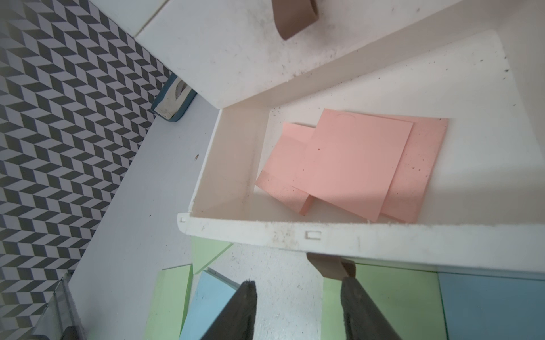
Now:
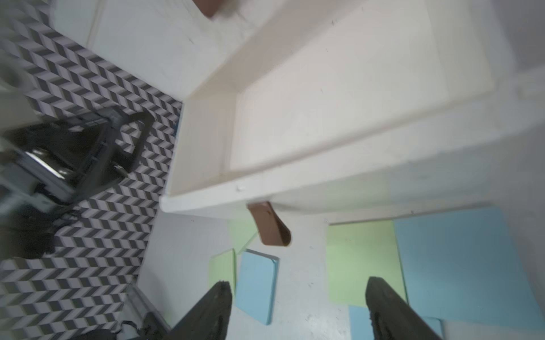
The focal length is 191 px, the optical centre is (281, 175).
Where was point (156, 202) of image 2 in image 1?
[116, 186]
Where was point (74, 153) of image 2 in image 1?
moved
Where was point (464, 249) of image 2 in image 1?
out of view
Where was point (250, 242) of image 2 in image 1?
[214, 260]
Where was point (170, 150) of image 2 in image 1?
[145, 127]
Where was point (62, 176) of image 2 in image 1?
moved
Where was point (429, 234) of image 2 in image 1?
[505, 310]
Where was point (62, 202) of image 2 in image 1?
moved
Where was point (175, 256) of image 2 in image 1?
[120, 256]
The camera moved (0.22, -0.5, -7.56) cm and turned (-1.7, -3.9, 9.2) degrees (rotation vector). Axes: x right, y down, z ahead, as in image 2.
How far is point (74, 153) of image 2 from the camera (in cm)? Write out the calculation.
Same point in image 1: it moved, so can't triangulate
Depth by eye ~ 18.5 cm
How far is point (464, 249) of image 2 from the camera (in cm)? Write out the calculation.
Same point in image 1: out of view, so can't triangulate
Depth by eye ~ 15.0 cm
